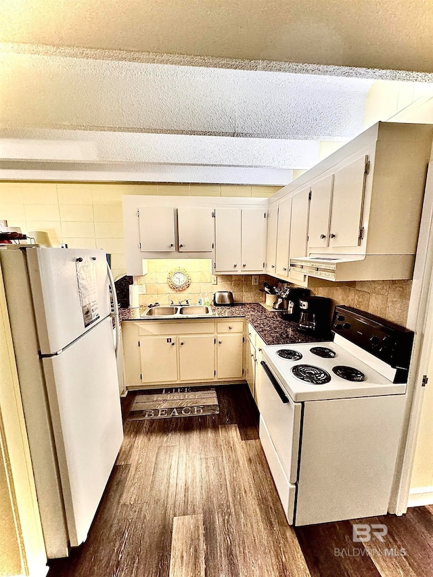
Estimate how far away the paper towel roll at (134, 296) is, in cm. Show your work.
Edges: (134, 284), (134, 308)
Physical size ≈ 31.7 cm
Size in the image = 308 - 284 = 24 px
Focal length ≈ 230 px
Distance = focal length × physical size / size in the image = 230 × 31.7 / 24 = 303.8 cm
